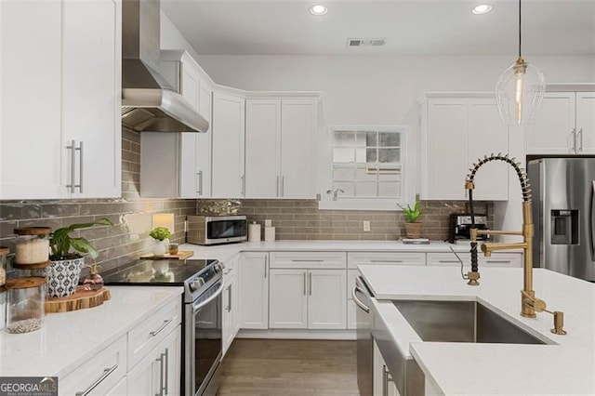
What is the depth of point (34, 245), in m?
1.423
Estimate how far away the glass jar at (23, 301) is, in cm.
128.7
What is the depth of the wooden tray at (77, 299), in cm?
155.2
